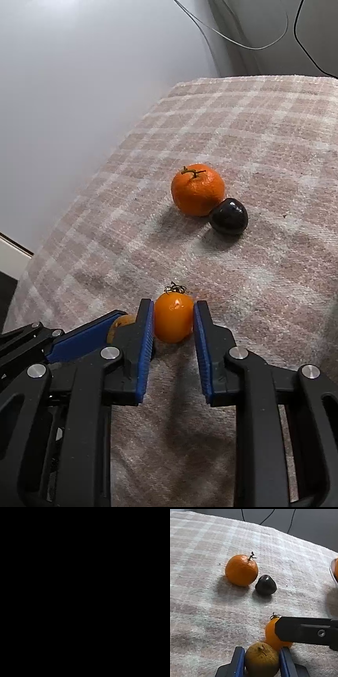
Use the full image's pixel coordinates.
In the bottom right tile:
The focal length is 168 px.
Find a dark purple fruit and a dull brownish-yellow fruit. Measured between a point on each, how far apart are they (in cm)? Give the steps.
Dark purple fruit: at (265, 586), depth ≈ 18.4 cm
Dull brownish-yellow fruit: at (262, 661), depth ≈ 10.8 cm
Gap across the image ≈ 6.0 cm
Depth gap = 18.4 - 10.8 = 7.6 cm
Total distance = √(gap across the image² + depth gap²) = √(6.0² + 7.6²) = 9.7 cm
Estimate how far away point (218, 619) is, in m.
0.15
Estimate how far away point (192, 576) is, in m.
0.18
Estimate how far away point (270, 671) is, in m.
0.11
